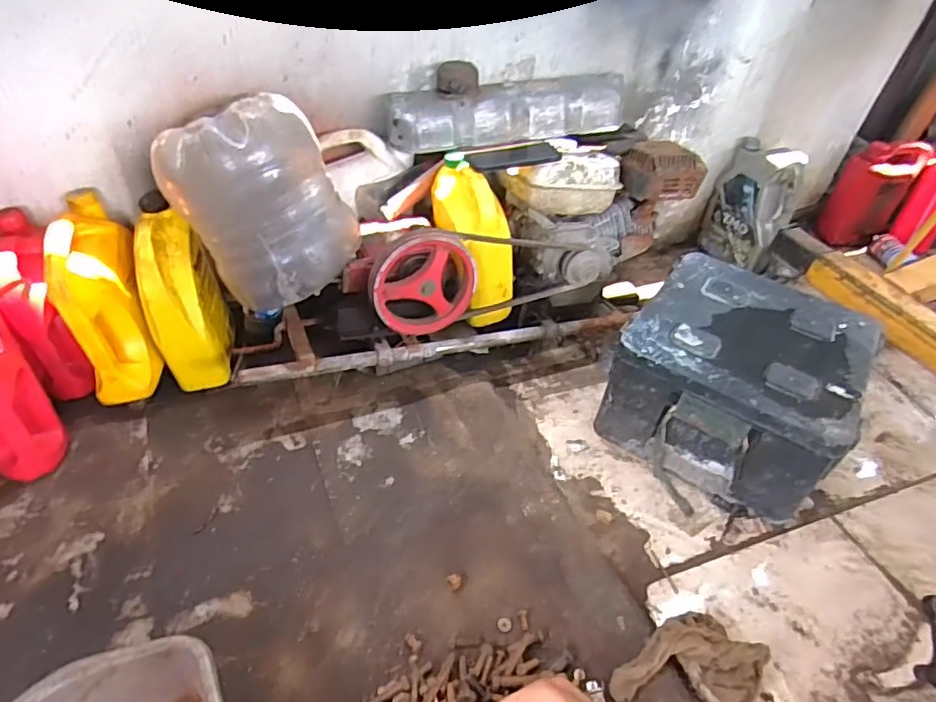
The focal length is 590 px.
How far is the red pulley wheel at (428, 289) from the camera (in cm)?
104.2
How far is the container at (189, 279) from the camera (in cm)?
108.8
